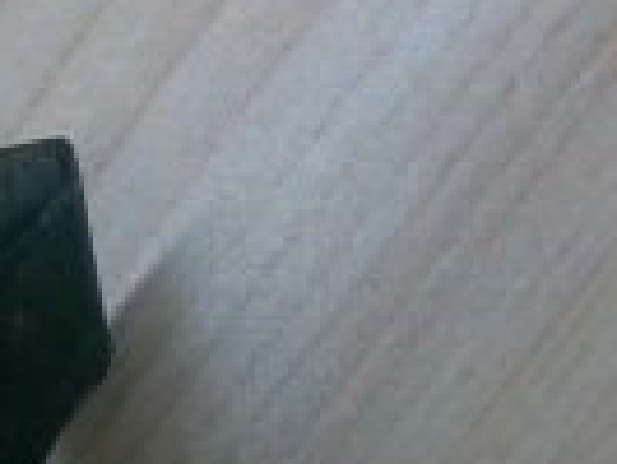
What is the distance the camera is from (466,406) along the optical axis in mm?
92

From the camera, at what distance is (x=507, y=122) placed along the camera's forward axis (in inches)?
3.99

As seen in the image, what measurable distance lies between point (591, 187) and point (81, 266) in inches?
1.88

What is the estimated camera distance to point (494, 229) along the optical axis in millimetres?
98

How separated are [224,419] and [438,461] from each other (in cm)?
2.0

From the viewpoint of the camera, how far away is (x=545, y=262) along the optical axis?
0.314ft

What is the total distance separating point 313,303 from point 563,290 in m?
0.024

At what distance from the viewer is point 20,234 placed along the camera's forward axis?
79 millimetres

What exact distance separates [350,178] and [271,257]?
0.011m

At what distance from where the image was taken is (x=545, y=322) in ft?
0.307

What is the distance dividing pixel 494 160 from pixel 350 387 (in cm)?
2.7

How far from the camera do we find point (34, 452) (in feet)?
0.264

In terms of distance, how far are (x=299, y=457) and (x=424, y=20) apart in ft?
0.154

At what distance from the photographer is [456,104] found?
10.3 cm

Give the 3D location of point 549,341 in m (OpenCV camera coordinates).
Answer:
(0.023, 0.010, 0.093)

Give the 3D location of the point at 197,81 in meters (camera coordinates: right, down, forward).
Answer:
(-0.011, -0.016, 0.110)

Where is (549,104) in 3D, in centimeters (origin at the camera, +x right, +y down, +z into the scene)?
(2.5, -1.3, 10.1)

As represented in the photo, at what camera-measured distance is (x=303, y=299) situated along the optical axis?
0.099 metres
